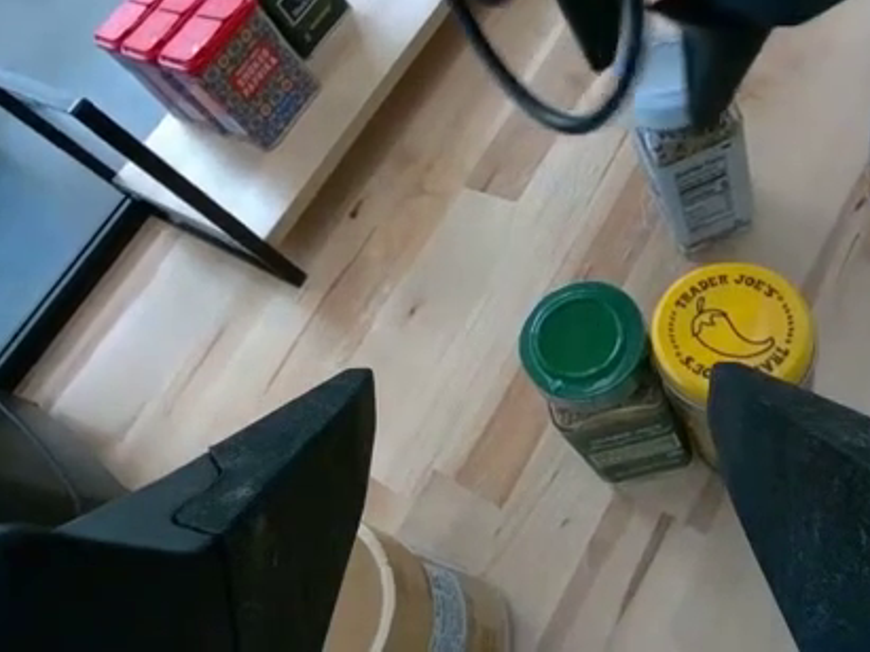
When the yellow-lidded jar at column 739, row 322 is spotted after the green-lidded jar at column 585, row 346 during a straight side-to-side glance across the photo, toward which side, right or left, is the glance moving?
right

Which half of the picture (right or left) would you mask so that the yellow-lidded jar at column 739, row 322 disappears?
right

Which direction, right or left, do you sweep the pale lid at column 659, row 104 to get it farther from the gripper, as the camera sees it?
right

